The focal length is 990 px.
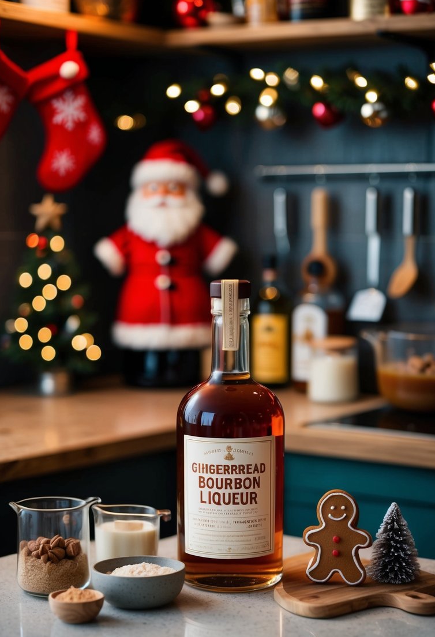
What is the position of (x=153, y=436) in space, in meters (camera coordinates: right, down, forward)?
(-0.13, 0.23, 1.96)

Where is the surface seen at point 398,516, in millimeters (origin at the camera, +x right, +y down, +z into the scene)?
(190, 207, 1032)

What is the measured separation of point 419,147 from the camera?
2345mm

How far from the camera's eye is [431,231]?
234cm

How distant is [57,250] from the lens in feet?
7.82

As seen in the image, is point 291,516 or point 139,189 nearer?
point 291,516

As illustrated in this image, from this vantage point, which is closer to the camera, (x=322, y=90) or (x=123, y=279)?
(x=322, y=90)

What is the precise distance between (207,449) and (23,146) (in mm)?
1572

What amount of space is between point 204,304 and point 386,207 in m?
0.51

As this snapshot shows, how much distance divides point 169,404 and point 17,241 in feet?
1.82

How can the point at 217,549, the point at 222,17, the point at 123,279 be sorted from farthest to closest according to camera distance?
1. the point at 123,279
2. the point at 222,17
3. the point at 217,549

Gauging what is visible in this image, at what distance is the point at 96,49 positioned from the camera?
8.11ft

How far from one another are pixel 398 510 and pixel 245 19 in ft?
5.28

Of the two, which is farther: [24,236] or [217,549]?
[24,236]

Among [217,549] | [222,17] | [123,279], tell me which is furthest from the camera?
[123,279]

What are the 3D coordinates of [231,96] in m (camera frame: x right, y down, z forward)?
(0.03, -0.55, 2.47)

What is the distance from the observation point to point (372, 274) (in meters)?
2.43

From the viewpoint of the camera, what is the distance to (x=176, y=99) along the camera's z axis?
8.45ft

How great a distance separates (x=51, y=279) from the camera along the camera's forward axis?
7.70 feet

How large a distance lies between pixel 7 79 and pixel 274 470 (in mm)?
1339

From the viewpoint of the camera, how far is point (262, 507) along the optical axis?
3.27 feet

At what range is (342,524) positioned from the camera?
1.02m

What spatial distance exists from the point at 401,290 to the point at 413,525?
0.66 metres
